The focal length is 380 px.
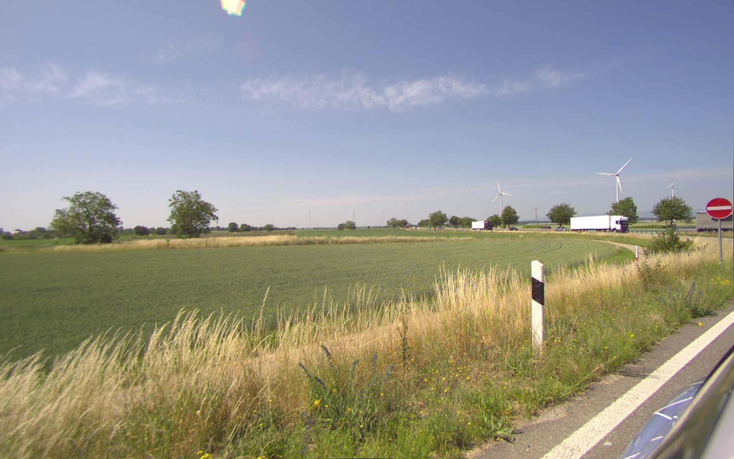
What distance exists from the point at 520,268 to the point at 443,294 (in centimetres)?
880

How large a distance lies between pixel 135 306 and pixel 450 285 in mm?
14867

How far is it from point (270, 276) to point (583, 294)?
1928 cm

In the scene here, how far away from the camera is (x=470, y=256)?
35.2 m

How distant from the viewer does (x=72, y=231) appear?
73727mm

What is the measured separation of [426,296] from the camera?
18.5m

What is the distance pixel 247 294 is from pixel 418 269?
40.6 feet

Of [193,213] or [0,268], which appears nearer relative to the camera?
[0,268]

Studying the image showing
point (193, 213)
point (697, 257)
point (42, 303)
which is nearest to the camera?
point (697, 257)

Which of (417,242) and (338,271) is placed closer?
(338,271)

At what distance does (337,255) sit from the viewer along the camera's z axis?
37.8m

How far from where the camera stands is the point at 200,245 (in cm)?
5604

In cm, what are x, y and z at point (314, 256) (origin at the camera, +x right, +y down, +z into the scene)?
(-471, 296, 3752)

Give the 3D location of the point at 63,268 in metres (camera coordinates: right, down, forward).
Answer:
(-24.30, 3.38, 30.88)

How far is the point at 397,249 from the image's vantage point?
44.9 m

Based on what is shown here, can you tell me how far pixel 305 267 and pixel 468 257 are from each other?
48.9ft

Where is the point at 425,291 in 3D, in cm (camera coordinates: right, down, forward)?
(313, 312, 1867)

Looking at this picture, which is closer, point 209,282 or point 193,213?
point 209,282

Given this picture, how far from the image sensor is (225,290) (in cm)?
1979

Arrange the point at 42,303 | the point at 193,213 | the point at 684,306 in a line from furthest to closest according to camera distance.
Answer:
the point at 193,213
the point at 42,303
the point at 684,306

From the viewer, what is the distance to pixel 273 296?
58.8ft

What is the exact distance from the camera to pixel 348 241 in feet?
199

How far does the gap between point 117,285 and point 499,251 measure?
1320 inches
